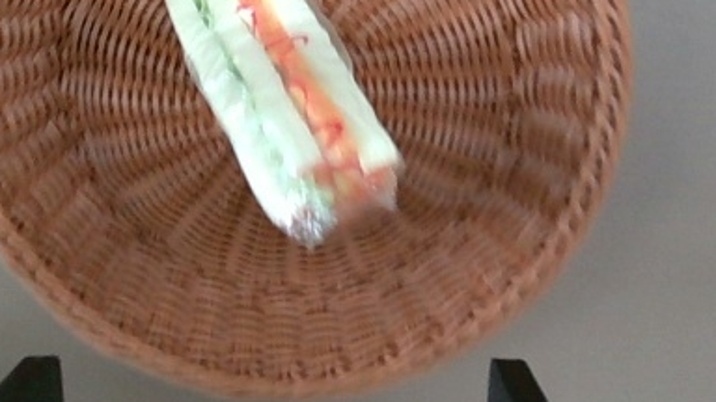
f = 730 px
wrist-cam vertical offset from the tool axis to the sandwich (metres; count up as positive) = +0.058
the basket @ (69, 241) separation from fingertips (metres) = 0.211
the sandwich depth along approach from the fingertips (metres) = 0.110
